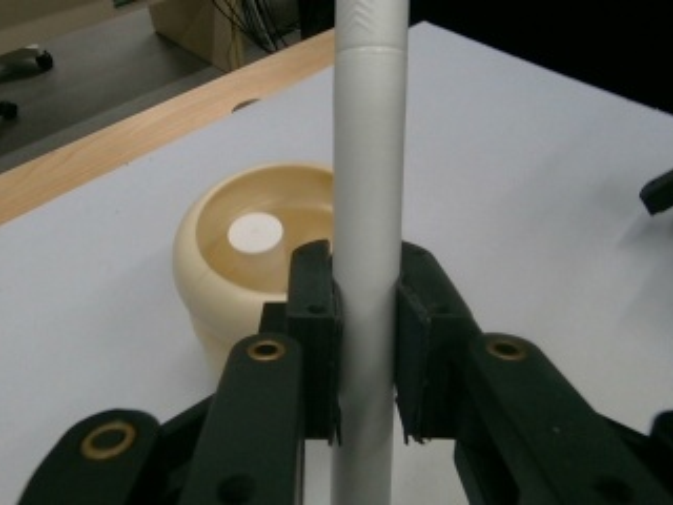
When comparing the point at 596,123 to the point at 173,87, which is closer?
the point at 596,123

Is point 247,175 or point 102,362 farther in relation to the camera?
point 102,362

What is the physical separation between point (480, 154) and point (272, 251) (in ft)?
0.851

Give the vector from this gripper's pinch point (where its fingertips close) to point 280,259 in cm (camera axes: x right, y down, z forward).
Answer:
(-2.8, -0.4, 9.2)

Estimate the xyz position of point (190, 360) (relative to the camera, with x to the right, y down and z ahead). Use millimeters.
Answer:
(-85, 63, 260)

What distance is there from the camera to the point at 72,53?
1.821 meters

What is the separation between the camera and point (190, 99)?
480 mm

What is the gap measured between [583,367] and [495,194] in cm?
14.7

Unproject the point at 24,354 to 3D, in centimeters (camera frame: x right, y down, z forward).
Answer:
(-18.5, 6.1, 25.8)

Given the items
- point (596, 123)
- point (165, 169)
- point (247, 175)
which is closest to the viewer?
point (247, 175)

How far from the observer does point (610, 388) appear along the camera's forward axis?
258 millimetres

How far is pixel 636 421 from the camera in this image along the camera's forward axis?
24.6cm

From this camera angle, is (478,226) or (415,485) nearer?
(415,485)

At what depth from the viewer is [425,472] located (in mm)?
226

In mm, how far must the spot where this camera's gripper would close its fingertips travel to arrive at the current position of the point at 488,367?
52

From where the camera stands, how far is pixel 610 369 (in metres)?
0.265

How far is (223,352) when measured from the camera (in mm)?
198

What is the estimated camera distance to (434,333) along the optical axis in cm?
7.5

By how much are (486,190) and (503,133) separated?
0.269 feet

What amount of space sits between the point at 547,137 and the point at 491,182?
0.287 feet

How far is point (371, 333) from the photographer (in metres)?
0.087

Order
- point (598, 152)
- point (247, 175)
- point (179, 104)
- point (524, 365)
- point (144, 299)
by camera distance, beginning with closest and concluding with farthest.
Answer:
point (524, 365), point (247, 175), point (144, 299), point (598, 152), point (179, 104)

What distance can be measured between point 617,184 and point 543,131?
80mm

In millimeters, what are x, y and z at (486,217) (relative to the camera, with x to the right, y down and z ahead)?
(110, -26, 344)

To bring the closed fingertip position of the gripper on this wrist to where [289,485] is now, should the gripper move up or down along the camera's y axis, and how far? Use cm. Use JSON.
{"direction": "down", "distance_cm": 1.6}

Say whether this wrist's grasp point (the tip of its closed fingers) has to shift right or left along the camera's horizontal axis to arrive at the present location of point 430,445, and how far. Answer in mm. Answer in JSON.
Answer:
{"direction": "right", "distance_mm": 44}
